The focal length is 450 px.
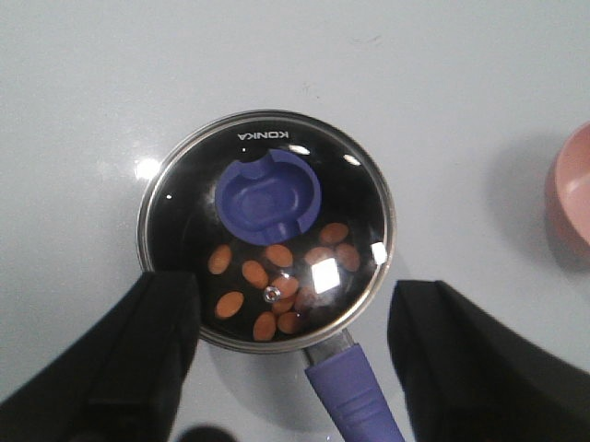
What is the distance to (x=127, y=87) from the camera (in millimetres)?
442

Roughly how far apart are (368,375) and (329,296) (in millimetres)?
52

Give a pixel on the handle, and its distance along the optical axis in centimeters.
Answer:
(355,396), 26.8 centimeters

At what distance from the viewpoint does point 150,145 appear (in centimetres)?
42.0

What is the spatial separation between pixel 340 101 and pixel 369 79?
0.130ft

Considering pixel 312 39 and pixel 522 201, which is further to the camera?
pixel 312 39

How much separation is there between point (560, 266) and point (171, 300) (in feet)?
1.286

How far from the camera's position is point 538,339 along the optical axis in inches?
14.58

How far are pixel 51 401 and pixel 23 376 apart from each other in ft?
1.122

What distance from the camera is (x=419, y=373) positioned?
0.090m

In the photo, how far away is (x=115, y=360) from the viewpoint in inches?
3.09

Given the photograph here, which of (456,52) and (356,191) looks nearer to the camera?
(356,191)

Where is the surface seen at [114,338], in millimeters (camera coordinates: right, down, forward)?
(-33, 25, 84)

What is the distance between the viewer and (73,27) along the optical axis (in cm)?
46.4

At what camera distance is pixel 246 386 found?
0.350 metres

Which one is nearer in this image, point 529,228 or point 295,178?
point 295,178

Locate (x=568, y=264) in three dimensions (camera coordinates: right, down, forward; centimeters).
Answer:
(23.5, 5.5, 39.4)

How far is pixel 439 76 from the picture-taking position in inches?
18.09
